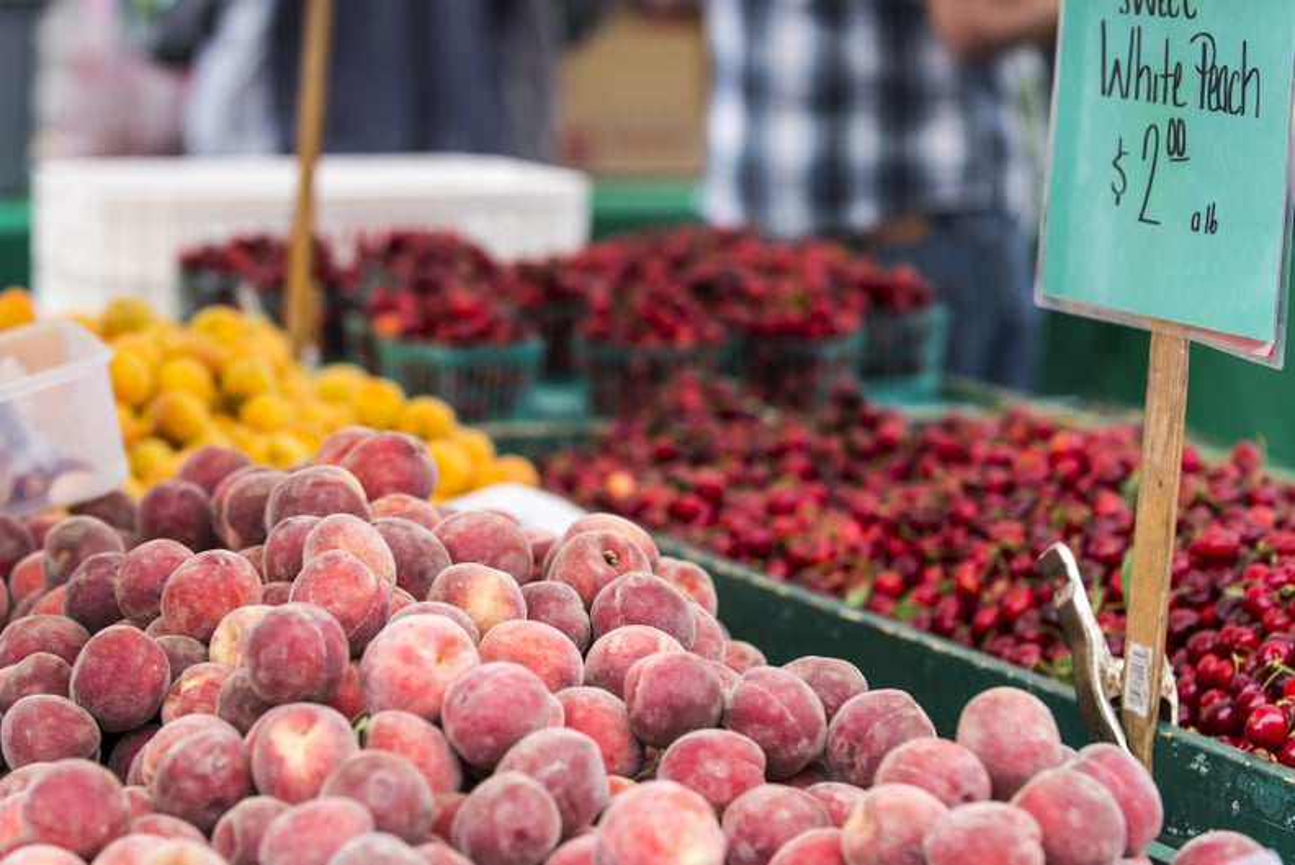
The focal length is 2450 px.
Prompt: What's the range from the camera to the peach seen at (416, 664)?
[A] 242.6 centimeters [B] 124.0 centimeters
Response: B

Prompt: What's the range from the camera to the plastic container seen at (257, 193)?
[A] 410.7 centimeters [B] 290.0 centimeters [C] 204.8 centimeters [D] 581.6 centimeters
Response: B

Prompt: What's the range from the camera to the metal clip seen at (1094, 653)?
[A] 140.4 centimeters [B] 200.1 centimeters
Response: A

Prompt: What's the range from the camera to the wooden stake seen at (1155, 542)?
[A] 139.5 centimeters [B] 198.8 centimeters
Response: A

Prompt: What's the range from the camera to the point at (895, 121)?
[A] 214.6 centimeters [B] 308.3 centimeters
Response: B

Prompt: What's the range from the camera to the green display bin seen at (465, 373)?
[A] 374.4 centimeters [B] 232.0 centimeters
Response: B

